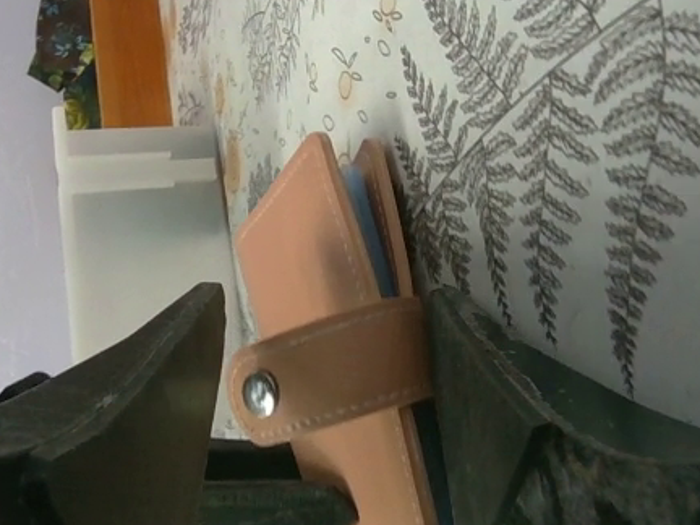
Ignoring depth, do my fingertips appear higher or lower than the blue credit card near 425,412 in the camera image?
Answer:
In the camera image, the fingertips appear higher than the blue credit card near 425,412.
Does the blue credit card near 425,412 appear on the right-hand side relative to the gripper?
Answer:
yes
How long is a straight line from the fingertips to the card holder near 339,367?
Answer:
Looks like 15 mm.
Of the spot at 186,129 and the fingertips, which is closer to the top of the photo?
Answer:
The spot at 186,129 is nearer the top of the photo than the fingertips.
